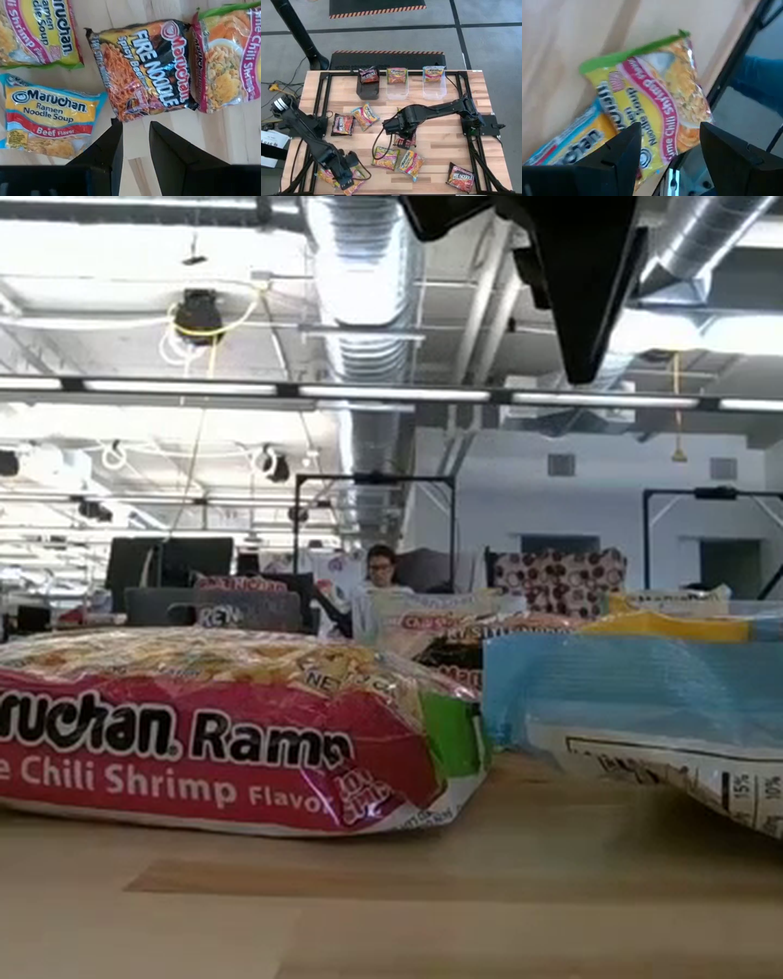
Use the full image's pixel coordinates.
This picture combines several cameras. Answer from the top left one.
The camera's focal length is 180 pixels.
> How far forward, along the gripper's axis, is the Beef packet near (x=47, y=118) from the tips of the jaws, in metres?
0.12 m
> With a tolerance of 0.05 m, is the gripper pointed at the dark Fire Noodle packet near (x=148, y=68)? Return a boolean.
true
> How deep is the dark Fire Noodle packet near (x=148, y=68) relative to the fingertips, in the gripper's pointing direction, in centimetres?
10 cm
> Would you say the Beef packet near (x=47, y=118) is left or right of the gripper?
left
